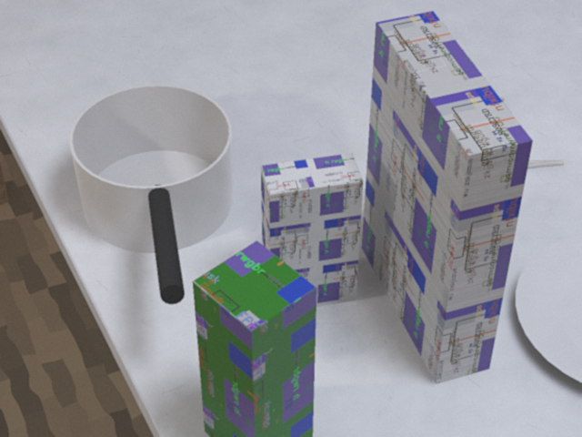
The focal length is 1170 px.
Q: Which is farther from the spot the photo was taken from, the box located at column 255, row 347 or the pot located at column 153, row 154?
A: the pot
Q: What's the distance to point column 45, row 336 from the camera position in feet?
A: 7.3 feet
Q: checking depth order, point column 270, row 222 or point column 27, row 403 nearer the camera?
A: point column 270, row 222
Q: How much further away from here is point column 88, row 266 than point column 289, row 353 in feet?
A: 0.9 feet
